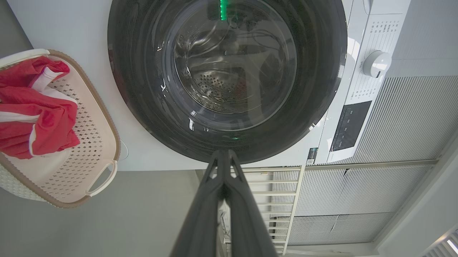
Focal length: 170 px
For a two-finger grasp, how wide is the white dial located at x=377, y=63?
Answer:
~4.8 cm
Camera distance of the white dial located at x=377, y=63?
Answer:
~35.4 cm
Please tell me the depth of the washing machine located at x=247, y=76 as seen from the camera.
Answer:
~43.9 cm
